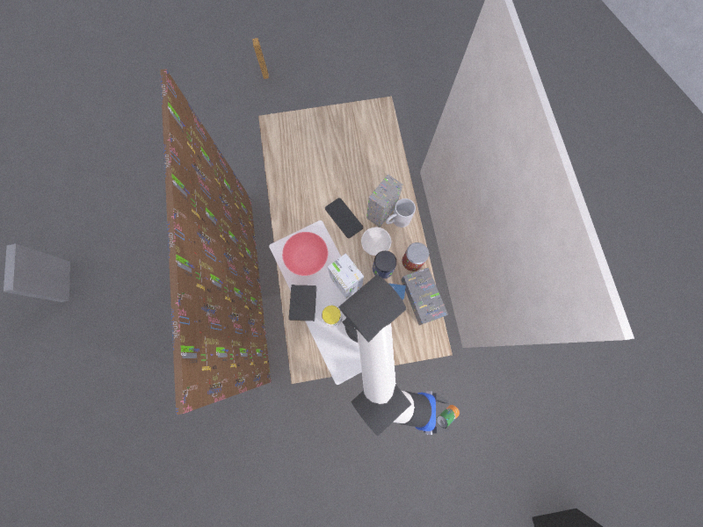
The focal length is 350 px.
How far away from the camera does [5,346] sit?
1875 mm

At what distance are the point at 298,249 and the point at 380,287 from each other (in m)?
0.641

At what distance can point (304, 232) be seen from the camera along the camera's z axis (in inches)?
48.37

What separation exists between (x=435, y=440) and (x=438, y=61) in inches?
89.86

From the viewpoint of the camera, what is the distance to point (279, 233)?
4.194 ft

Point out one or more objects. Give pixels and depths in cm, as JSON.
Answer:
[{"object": "phone", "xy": [344, 218], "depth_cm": 128.4}, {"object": "box", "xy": [345, 276], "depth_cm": 106.0}, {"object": "bowl", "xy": [375, 241], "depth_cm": 126.7}]

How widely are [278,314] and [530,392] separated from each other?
54.20 inches

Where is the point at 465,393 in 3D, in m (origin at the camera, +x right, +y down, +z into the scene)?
(0.584, 0.670, 1.816)

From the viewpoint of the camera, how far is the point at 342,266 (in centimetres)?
106.7

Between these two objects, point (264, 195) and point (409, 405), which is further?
point (264, 195)

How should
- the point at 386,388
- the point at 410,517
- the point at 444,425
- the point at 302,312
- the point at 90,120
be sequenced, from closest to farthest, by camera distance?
the point at 386,388 → the point at 444,425 → the point at 302,312 → the point at 410,517 → the point at 90,120

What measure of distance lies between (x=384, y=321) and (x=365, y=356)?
94mm

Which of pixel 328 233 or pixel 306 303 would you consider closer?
pixel 306 303

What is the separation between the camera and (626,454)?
1.747 metres

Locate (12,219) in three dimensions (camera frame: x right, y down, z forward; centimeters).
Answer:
(-196.6, -25.8, 205.3)

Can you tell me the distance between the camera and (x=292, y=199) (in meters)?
1.310

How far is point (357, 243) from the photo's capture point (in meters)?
1.268

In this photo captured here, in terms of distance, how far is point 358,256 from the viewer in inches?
49.49
